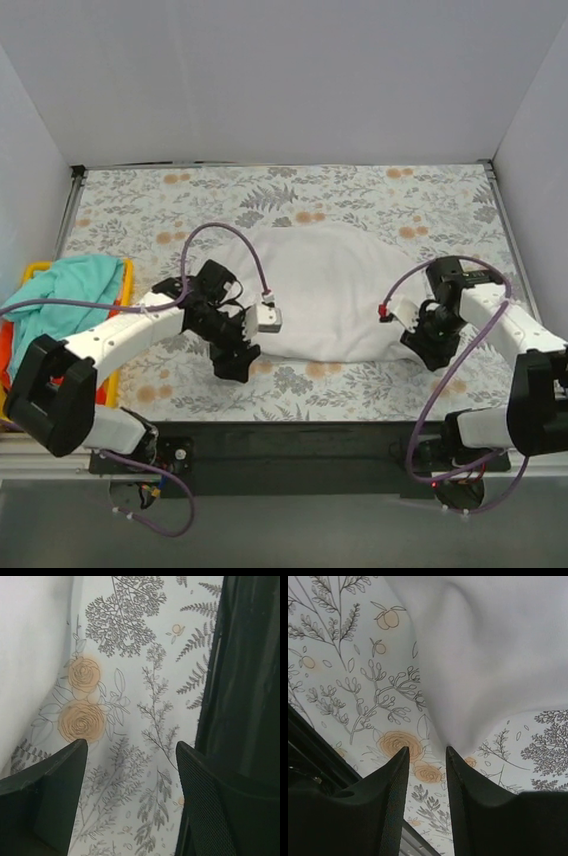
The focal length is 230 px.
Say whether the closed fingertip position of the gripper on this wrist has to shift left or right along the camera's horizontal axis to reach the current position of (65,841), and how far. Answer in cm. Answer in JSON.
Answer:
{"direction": "left", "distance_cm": 2.9}

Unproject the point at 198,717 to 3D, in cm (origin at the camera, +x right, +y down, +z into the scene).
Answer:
(5.8, 0.2, 23.0)

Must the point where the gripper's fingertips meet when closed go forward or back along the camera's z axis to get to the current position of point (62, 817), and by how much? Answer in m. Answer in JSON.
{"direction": "back", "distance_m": 0.049}

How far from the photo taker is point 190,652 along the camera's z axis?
8.33 inches

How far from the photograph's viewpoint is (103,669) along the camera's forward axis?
0.190m

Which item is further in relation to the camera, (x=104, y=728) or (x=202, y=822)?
(x=104, y=728)

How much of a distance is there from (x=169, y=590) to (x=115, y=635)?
6.0 centimetres

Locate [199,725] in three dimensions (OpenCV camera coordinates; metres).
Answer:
(0.060, 0.009, 0.232)

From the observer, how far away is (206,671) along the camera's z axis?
0.221 m

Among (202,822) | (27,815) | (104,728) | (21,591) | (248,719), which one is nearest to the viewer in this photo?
(27,815)

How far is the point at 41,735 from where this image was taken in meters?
0.186

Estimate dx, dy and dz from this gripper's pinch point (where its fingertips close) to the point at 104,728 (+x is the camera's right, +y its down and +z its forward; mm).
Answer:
(-25, -8, 53)

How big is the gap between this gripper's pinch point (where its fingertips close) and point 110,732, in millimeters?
59

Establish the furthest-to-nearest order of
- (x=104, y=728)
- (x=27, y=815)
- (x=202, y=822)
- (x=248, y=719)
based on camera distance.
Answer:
(x=248, y=719) > (x=104, y=728) > (x=202, y=822) > (x=27, y=815)

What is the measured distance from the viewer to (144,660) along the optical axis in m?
0.200

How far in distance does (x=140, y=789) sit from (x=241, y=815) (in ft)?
0.574

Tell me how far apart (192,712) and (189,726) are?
1.5 centimetres

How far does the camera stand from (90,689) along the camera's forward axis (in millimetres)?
190

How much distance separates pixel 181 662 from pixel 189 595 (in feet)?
0.188

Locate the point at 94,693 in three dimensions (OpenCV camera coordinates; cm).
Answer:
(-3.9, -1.9, 19.2)

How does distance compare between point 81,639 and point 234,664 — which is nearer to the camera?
point 81,639

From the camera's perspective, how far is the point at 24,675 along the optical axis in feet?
0.562

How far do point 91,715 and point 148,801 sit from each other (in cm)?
10.9

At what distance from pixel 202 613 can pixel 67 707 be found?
145 mm

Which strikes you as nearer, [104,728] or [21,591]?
[21,591]

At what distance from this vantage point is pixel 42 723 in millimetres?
184

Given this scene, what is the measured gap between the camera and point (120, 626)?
0.187 metres
